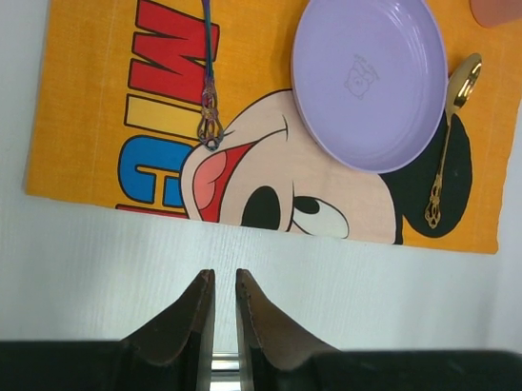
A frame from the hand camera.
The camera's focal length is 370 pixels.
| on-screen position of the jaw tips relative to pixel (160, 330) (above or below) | above |
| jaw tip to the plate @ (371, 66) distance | 35.2 cm |
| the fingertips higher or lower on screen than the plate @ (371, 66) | lower |
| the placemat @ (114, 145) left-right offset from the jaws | 9.3 cm to the left |
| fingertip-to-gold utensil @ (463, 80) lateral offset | 27.4 cm to the right |
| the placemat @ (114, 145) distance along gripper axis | 17.3 cm |
